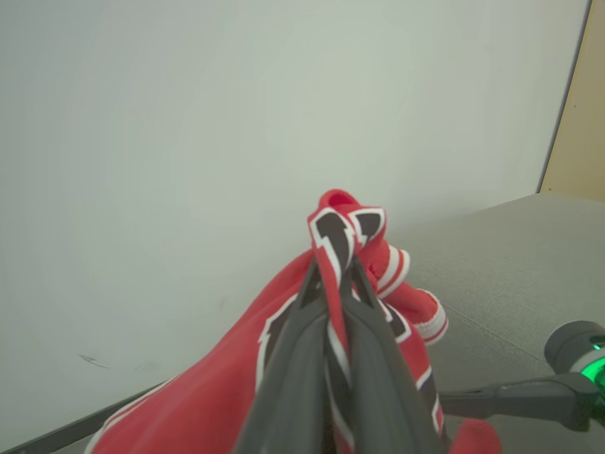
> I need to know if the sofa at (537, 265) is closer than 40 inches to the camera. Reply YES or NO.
YES
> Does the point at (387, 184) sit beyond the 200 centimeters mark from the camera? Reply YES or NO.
NO
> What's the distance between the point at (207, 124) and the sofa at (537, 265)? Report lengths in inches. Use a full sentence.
The vector from the point at (207, 124) to the sofa at (537, 265) has a length of 26.6 inches.
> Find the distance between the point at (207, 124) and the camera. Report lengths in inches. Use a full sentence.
Relative to the camera, the point at (207, 124) sits at a depth of 23.5 inches.
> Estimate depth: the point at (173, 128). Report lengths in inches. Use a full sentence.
The estimated depth of the point at (173, 128) from the camera is 22.5 inches.
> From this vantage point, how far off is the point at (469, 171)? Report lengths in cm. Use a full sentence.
The range from the camera to the point at (469, 171) is 116.6 centimeters.
